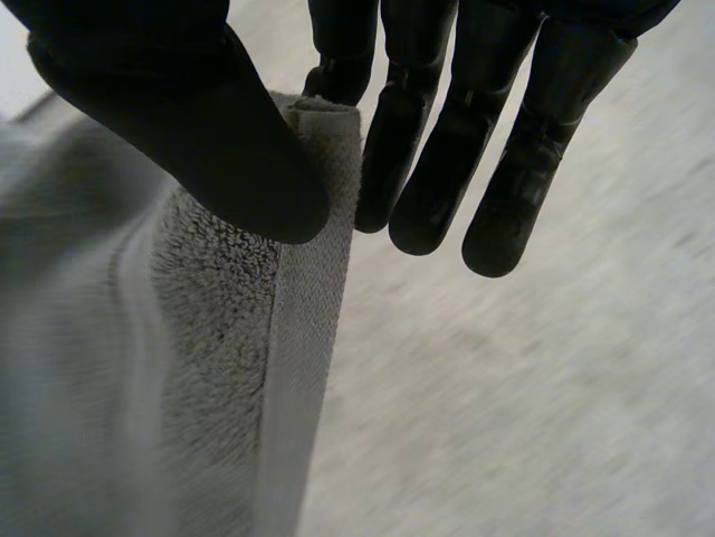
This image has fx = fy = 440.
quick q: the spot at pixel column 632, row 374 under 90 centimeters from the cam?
Yes
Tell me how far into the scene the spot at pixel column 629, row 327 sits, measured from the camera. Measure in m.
0.53 meters, roughly.
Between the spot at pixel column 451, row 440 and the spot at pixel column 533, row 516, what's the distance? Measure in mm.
Around 110 millimeters, point to point.
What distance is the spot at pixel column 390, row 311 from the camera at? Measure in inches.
About 23 inches from the camera.
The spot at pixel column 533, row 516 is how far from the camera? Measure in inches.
About 18 inches.
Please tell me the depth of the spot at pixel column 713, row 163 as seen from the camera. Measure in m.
Its depth is about 0.61 meters.
